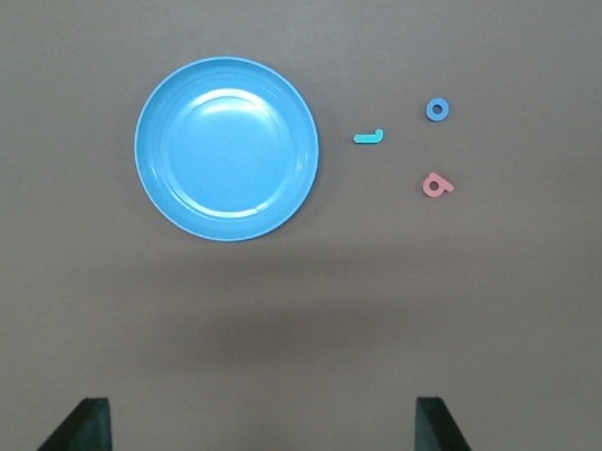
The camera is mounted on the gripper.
- Estimate the camera's range to the blue plate at (228,148).
A: 1.476 m B: 0.572 m C: 0.356 m D: 0.919 m
- B
- Estimate the camera's range to the spot at pixel (386,444).
A: 1.162 m B: 0.644 m C: 2.095 m
- B
- Estimate the camera's range to the spot at pixel (79,78).
A: 0.560 m B: 0.843 m
- A
- Estimate the camera's range to the spot at pixel (127,396).
A: 0.627 m B: 1.201 m
- A
